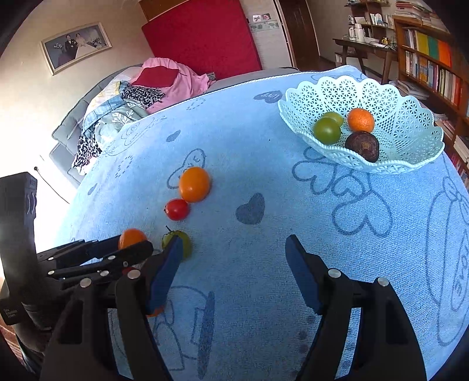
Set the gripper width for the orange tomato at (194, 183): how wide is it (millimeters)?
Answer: 36 millimeters
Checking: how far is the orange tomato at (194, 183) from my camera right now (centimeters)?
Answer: 19.9 centimeters
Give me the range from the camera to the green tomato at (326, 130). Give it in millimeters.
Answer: 181 millimeters
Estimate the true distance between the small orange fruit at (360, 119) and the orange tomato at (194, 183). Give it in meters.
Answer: 0.219 meters
